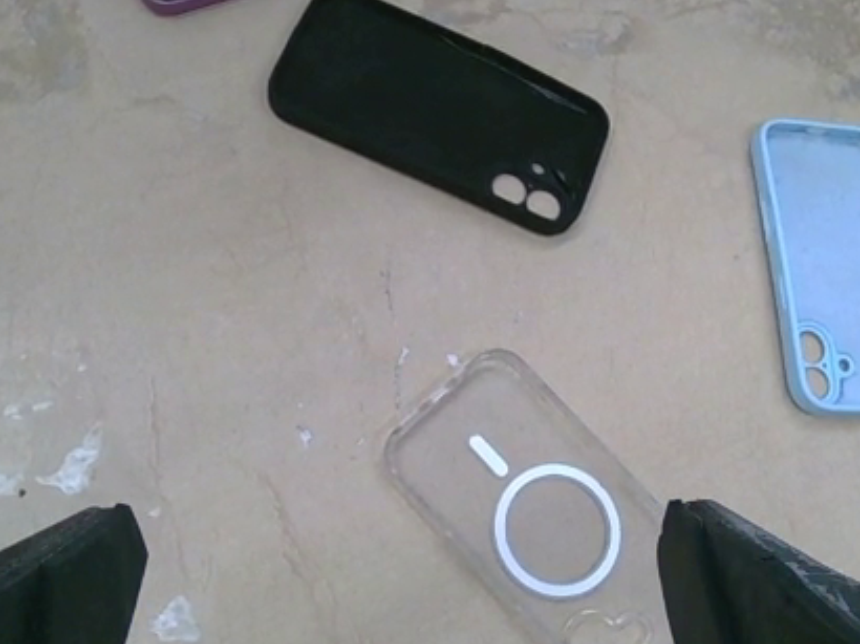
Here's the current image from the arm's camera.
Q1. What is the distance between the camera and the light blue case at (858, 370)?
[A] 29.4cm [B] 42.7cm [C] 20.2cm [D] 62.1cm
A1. [B]

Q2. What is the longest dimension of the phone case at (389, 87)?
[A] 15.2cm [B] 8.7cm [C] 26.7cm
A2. [A]

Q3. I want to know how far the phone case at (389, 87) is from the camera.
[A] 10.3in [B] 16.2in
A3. [B]

